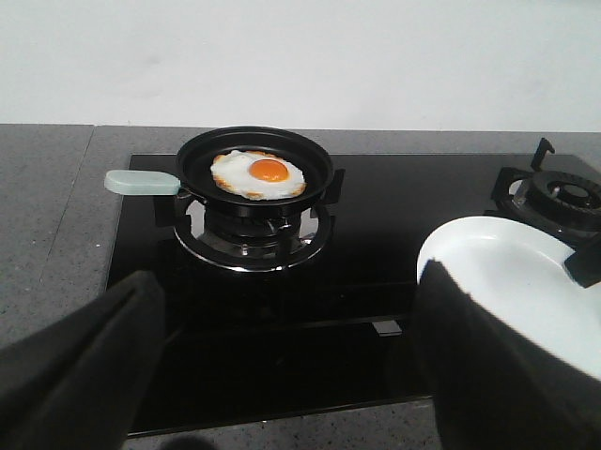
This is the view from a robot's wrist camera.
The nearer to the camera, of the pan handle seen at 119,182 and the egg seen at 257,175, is the pan handle.
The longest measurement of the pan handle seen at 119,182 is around 0.062 m.
